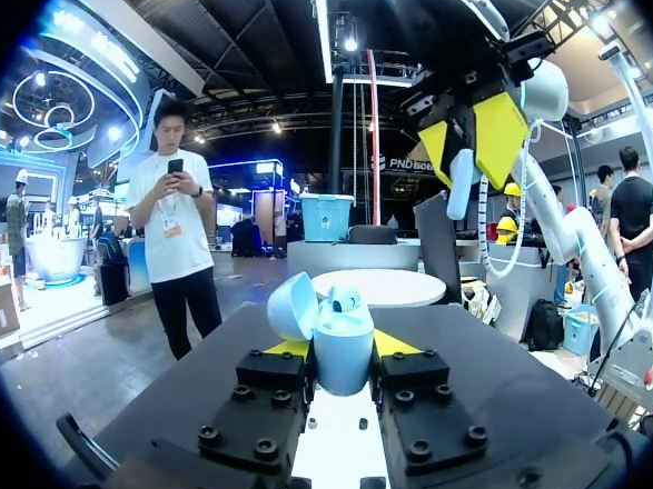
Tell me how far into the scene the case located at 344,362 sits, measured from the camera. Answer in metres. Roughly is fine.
0.1 metres

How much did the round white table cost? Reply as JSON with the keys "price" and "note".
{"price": null, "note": "The photo doesn't show what the table cost, so I can't tell."}

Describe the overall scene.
This looks like a busy indoor exhibition hall with lit booths and people standing around. In the foreground, a black gripper with yellow parts holds a small pale blue object with an open lid over a dark surface. A man in a white T-shirt stands to the left, and a white robot arm with another yellow and black gripper reaches in from the right.

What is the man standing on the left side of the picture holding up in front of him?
A dark smartphone.

